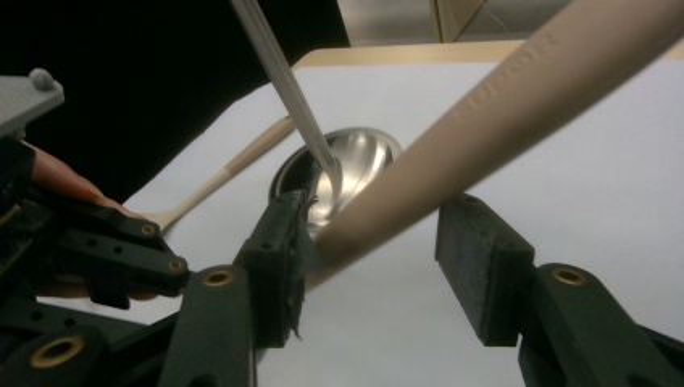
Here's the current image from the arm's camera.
**Is it the spot at 113,258 or the spot at 336,339 that's closer to the camera?**
The spot at 113,258

**Camera-to-spot at 273,20 range?**
Approximately 1.196 m

**Does the camera see the spot at 239,50 at a greater distance than the spot at 410,195? Answer yes or no.**
Yes

**what is distance of the spot at 329,54 to the camera**
Approximately 0.622 m

**Say the depth of the spot at 313,57.**
Approximately 0.632 m

**The spot at 410,195 and the spot at 336,339: distance?**
Approximately 0.191 m

